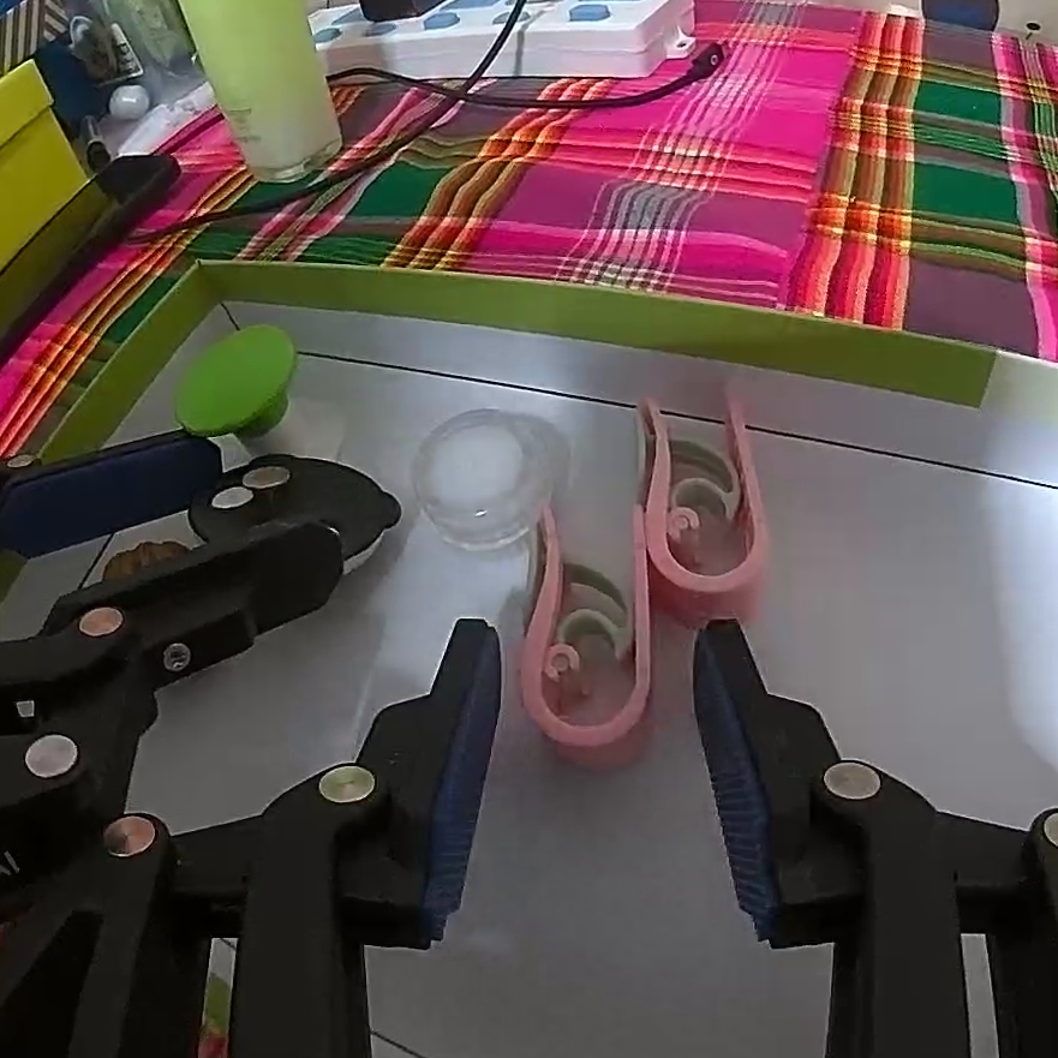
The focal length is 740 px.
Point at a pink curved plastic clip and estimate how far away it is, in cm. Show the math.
Position in the image: (584, 651)
Endpoints: (524, 639), (646, 638)
Size in the image = √((646 − 524)² + (639 − 638)²) = 122 px
True size ≈ 2.0 cm
Depth = focal length × true size ÷ size in the image = 740 × 2.0 ÷ 122 = 12.1 cm
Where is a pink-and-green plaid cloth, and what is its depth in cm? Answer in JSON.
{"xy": [878, 169], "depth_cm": 22.3}
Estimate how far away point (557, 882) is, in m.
0.110
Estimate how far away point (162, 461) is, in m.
0.145
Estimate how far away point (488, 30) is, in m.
0.297
